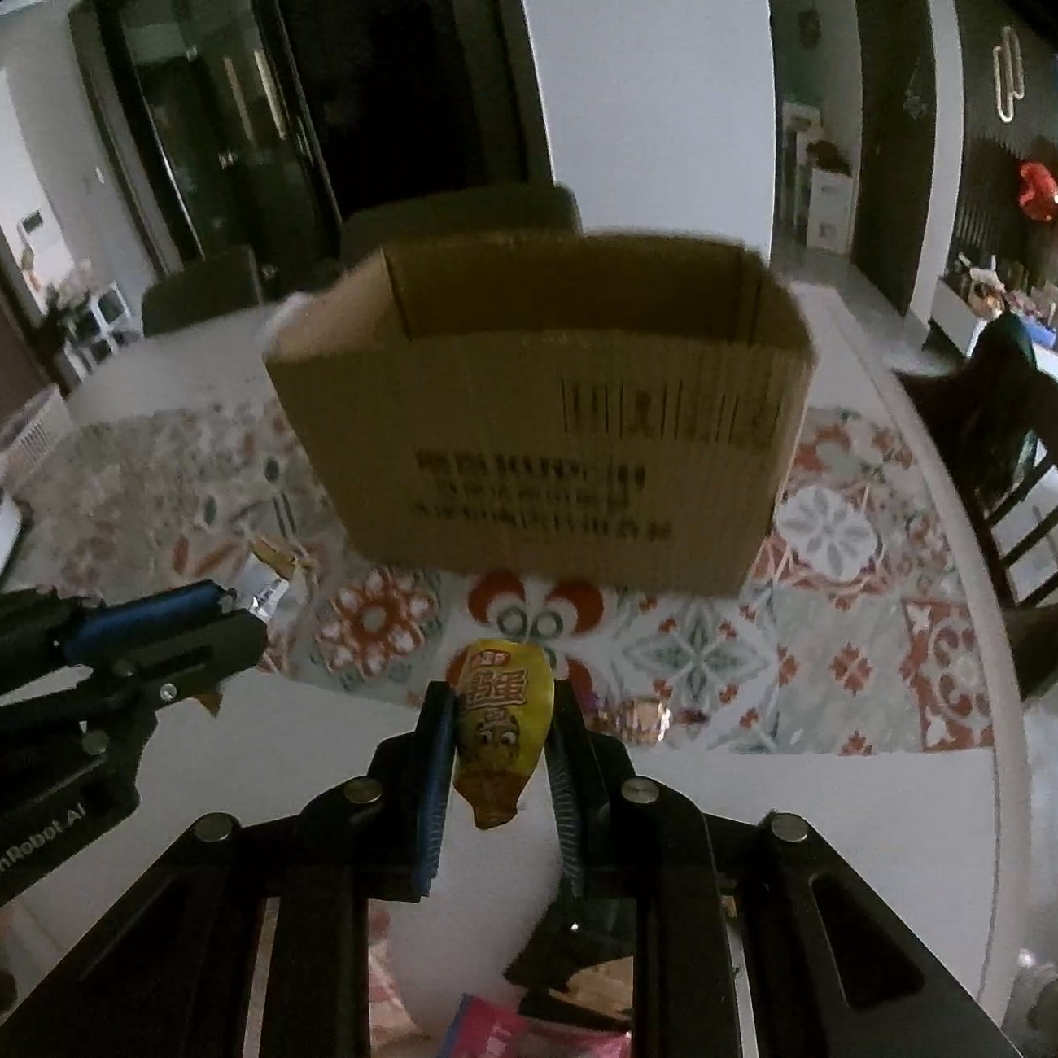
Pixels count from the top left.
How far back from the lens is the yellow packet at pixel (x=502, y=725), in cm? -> 9.5 centimetres
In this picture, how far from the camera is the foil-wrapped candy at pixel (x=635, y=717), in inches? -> 8.3 inches
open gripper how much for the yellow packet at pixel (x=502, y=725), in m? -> 0.018 metres
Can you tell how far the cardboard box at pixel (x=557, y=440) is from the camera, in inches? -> 7.7 inches
